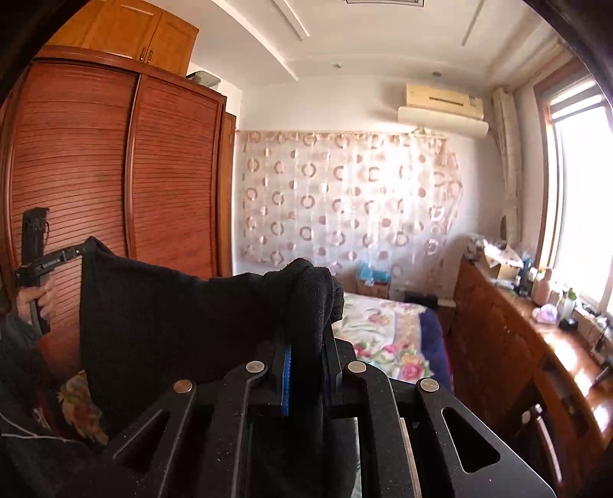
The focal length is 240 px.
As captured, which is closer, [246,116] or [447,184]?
[447,184]

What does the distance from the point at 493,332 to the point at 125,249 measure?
2.12 m

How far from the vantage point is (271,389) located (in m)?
0.07

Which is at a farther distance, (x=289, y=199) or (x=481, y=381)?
(x=289, y=199)

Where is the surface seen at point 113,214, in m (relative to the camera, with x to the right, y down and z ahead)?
(-0.857, -0.206, 0.778)

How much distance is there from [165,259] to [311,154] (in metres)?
1.66

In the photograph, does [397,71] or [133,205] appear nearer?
[133,205]

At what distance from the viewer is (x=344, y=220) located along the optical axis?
220.1 cm

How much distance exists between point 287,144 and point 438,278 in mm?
1988

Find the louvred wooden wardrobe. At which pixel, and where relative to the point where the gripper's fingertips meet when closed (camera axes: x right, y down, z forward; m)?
[115,169], offset (-0.844, -0.442, 0.598)

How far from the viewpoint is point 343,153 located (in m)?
2.06

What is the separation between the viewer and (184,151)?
1121mm

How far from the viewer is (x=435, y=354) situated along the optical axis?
895 millimetres

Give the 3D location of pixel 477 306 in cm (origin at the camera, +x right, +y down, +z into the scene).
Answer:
(128.9, 34.1, 141.4)

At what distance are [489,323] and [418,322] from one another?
23.10 inches

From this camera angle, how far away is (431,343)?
3.227 feet

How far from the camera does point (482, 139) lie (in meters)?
1.58

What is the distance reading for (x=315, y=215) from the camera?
2272 mm
